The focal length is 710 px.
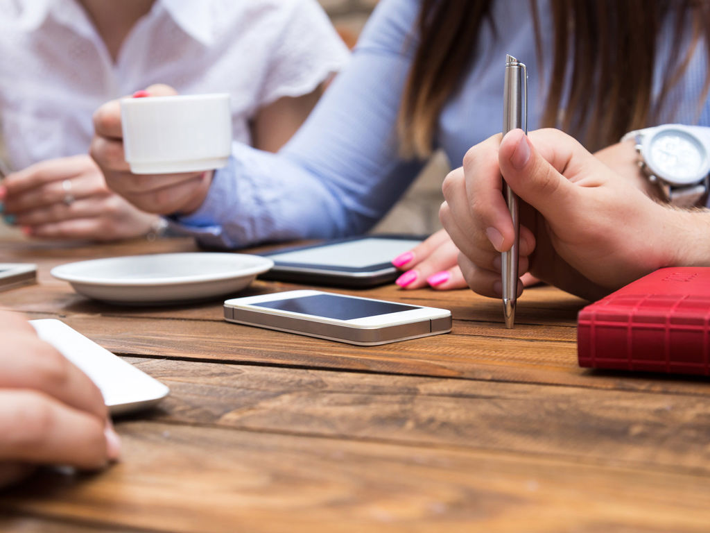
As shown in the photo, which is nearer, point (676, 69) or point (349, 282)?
point (349, 282)

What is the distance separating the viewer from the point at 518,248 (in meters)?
0.54

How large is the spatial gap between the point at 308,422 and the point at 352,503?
88mm

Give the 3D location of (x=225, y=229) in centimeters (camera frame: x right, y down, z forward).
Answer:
(-21, -6, 114)

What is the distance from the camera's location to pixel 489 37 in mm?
1180

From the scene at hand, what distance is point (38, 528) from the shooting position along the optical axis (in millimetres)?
258

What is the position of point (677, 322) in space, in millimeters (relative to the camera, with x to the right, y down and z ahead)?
(178, 31, 394)

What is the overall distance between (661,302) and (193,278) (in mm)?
398

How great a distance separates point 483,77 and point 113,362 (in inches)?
35.2

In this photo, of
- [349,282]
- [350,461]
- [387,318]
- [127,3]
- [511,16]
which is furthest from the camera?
[127,3]

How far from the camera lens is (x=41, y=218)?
53.1 inches

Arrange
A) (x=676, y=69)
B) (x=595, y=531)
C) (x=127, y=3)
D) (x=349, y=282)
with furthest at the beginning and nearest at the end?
(x=127, y=3), (x=676, y=69), (x=349, y=282), (x=595, y=531)

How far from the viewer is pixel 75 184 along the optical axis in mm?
1358

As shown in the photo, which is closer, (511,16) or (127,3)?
(511,16)

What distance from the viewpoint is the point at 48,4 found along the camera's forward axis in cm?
167

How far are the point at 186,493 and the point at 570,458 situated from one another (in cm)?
16

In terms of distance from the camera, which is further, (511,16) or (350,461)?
(511,16)

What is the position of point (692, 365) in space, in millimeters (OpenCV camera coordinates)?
(188, 55, 397)

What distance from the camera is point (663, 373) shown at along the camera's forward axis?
1.37 ft

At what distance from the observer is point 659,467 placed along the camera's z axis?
0.95 feet

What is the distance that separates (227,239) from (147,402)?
2.63 feet

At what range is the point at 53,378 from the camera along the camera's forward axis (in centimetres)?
29

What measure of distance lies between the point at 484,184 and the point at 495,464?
272mm
